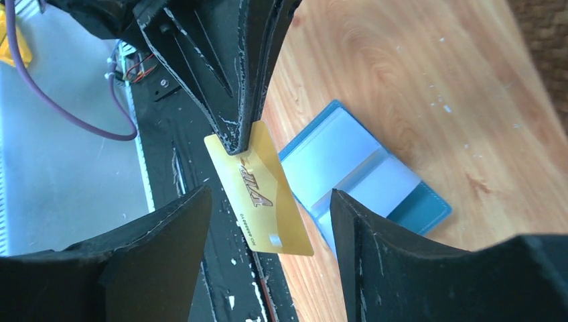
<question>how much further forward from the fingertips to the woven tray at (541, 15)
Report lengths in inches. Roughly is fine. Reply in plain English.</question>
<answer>The woven tray at (541, 15) is 6 in ahead.</answer>
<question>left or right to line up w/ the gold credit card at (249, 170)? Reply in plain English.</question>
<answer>Confirmed: left.</answer>
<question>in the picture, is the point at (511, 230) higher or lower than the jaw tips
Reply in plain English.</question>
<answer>In the picture, the point at (511, 230) appears lower than the jaw tips.</answer>
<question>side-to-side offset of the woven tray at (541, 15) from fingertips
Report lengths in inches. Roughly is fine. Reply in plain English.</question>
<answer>Roughly 8 in right for the woven tray at (541, 15).</answer>
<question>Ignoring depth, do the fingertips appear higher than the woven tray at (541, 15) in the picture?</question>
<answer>No.</answer>
